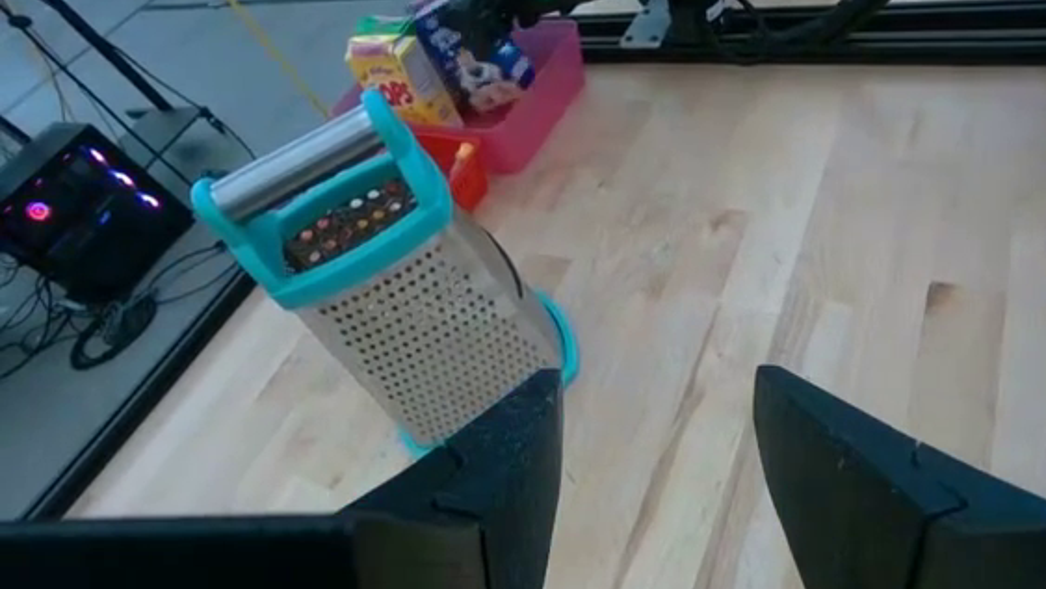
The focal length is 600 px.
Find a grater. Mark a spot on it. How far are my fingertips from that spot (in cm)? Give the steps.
Where the fingertips would meet: pixel (655, 388), depth ~ 11.0 cm
Grater: pixel (348, 236), depth ~ 34.4 cm
Forward = object depth - fingertip depth = 34.4 - 11.0 = 23.4 cm
Right of the fingertips ~ -15.4 cm
Down from the fingertips ~ -4.6 cm
Total distance = sqrt(forward**2 + right**2 + down**2) = sqrt(23.4**2 + (-15.4)**2 + (-4.6)**2) = 28.4 cm
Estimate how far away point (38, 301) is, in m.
2.266
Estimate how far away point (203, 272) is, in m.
2.145
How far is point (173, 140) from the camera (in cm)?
256.8
